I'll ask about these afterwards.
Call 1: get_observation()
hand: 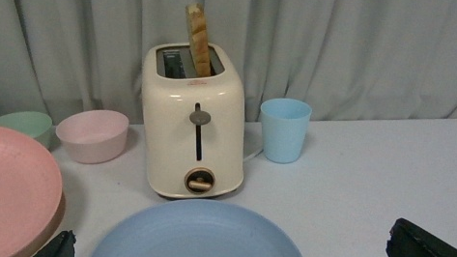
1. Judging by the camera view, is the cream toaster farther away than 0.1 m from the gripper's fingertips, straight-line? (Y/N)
Y.
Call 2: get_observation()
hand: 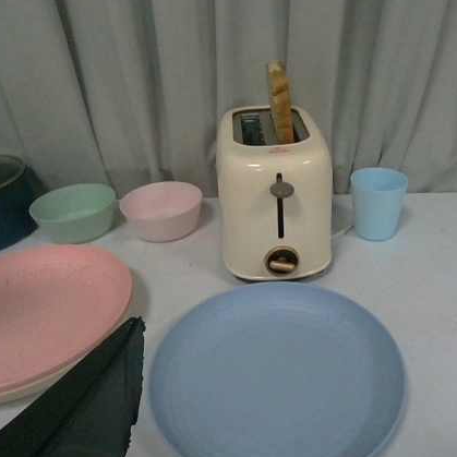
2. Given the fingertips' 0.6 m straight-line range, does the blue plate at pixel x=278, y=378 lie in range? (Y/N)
Y.
